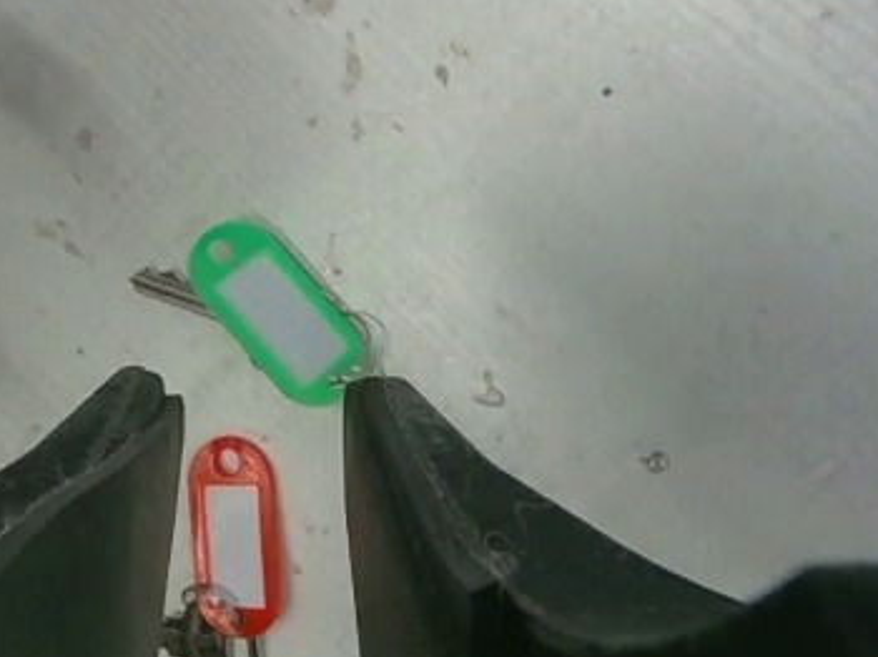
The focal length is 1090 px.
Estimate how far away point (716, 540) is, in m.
0.228
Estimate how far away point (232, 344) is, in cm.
26.4
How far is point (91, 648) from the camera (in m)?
0.082
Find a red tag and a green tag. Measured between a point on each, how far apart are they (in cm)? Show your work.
Red tag: pixel (229, 467), depth ≈ 26.8 cm
Green tag: pixel (259, 289), depth ≈ 25.4 cm
Offset in the image plane ≈ 4.5 cm
Depth offset = 26.8 - 25.4 = 1.4 cm
Straight-line distance = sqrt(offset in the image plane^2 + depth offset^2) = sqrt(4.5^2 + 1.4^2) = 4.7 cm
